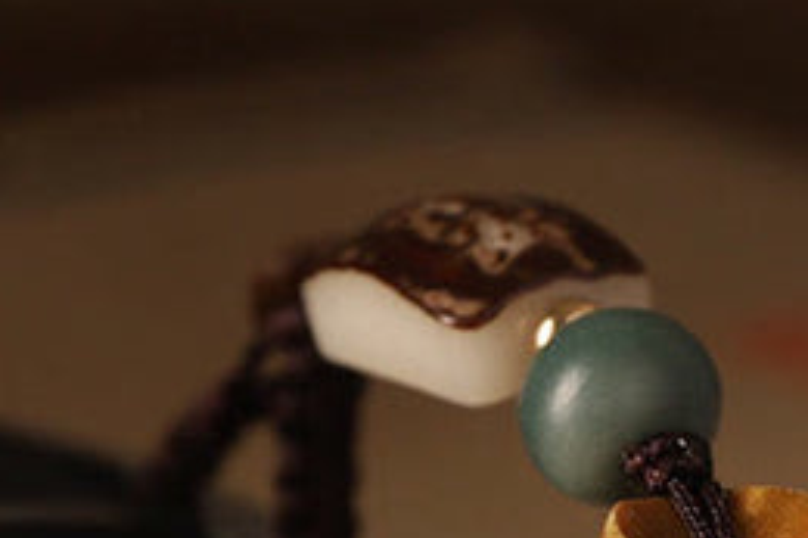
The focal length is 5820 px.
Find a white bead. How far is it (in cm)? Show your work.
Location: (439, 343)
Endpoints: (312, 334), (651, 303)
Apparent span = √((651 − 312)² + (334 − 303)²) = 340 px
Actual span ≈ 1.6 cm
Distance = focal length × actual span / apparent span = 5820 × 1.6 / 340 = 27.4 cm
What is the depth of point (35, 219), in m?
0.435
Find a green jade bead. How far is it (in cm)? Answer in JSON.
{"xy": [613, 396], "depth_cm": 26.3}
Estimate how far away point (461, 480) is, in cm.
36.5
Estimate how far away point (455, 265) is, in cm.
27.7
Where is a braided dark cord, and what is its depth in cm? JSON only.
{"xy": [296, 499], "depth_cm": 29.6}
